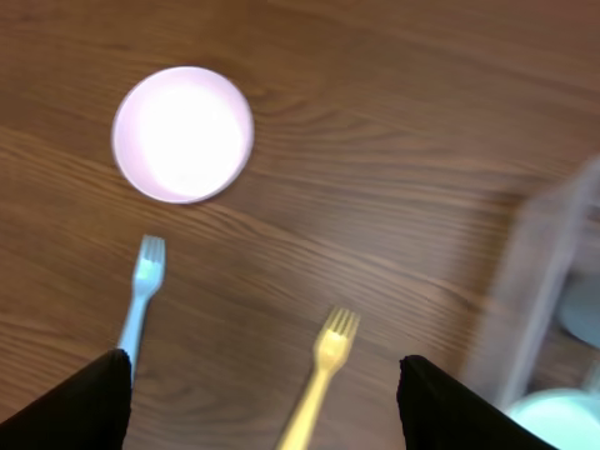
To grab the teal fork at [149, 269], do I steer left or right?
Left, judging by the image.

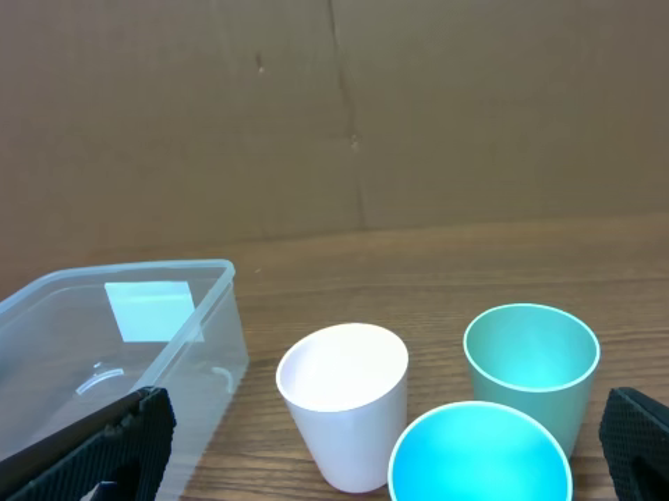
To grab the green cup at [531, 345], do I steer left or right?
Right, judging by the image.

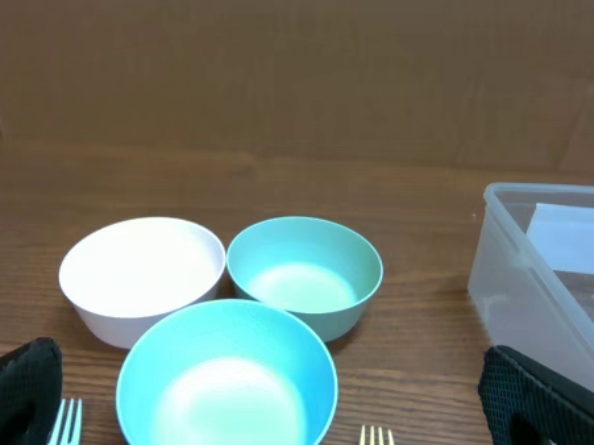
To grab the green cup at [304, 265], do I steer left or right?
Right, judging by the image.

